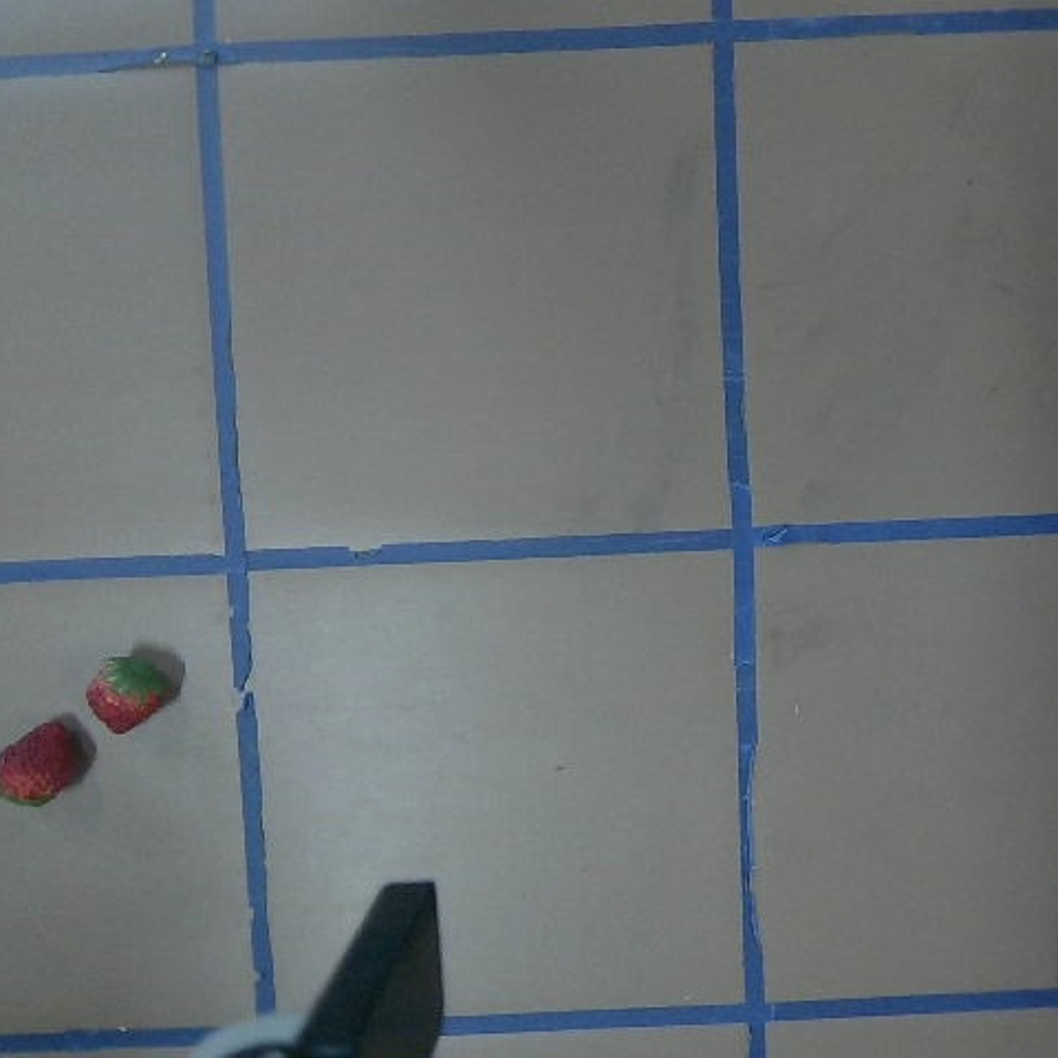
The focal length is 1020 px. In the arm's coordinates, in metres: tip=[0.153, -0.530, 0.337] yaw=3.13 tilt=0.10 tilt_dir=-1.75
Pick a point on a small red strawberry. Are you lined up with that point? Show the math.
Small red strawberry: at (42, 761)
Spot straight below the gripper: (688, 648)
Offset right in the picture ≈ -0.302 m
Offset up in the picture ≈ -0.043 m
Picture right, in the arm's axes = (cos(yaw), sin(yaw)) = (cos(3.13), sin(3.13)) = (-1.000, 0.012)
Picture up, in the arm's axes = (-sin(yaw), cos(yaw)) = (-0.012, -1.000)
Move = offset right · picture right + offset up · picture up = -0.302 · (-1.000, 0.012) + (-0.043) · (-0.012, -1.000) = (0.303, 0.039) m
Goal = tip + move = (0.153, -0.530) + (0.303, 0.039) = (0.456, -0.491) m
Length of the move = √(0.303² + 0.039²) = 0.305 m
Lined up (within 0.02 m)? 0.305 ≥ 0.02, so no
